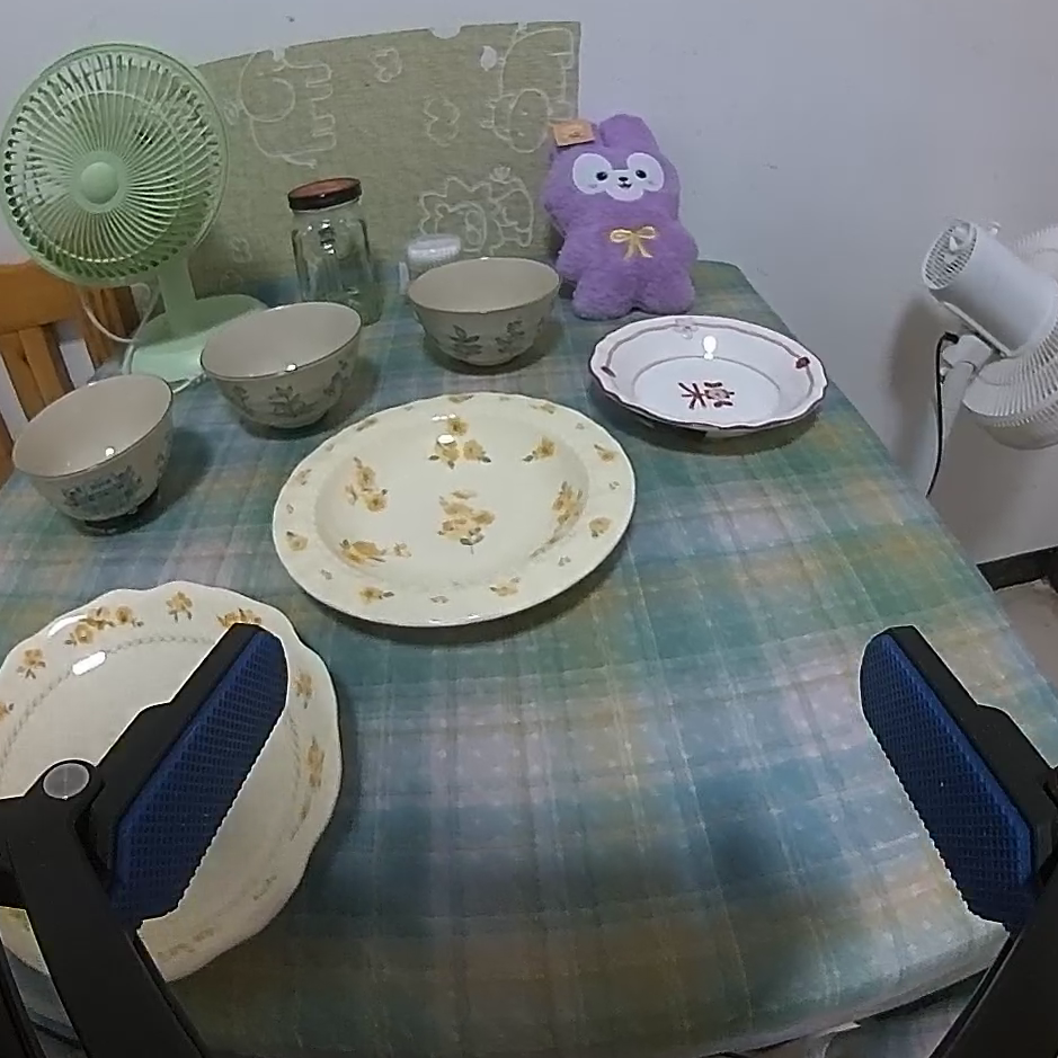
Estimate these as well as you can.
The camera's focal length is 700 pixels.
Say how far the bowl @ (467, 319) is from the green-blue plaid cloth @ (623, 827). (Unit: cm)
37.1
What would you say the width of the bowl @ (467, 319) is? (Unit: cm)
10.2
Find the distance between the green desk fan @ (110, 171) and the flowered plate @ (461, 507). (Unit: cm)
38.8
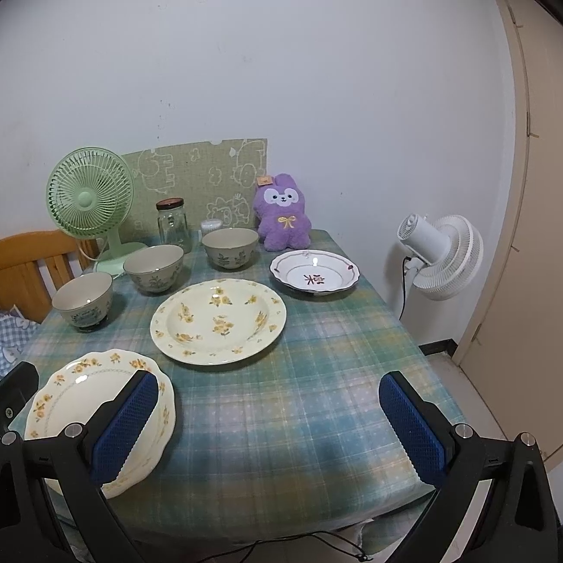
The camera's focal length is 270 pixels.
Say how far the bowl @ (230, 249) is from the green desk fan @ (90, 184). (Unit: cm)
33.7
Find the distance between the green-blue plaid cloth @ (283, 442) and the flowered plate @ (218, 321). (Unit: cm)
22.5
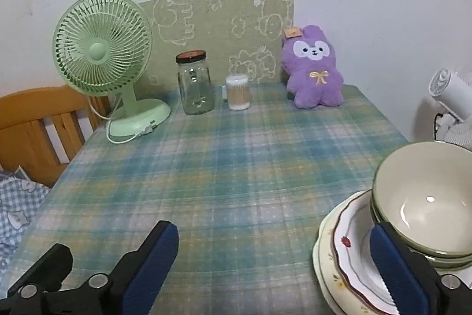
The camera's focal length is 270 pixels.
Say how far the purple plush @ (308, 58) is from the green desk fan @ (102, 40). (Unit: cm)
44.6
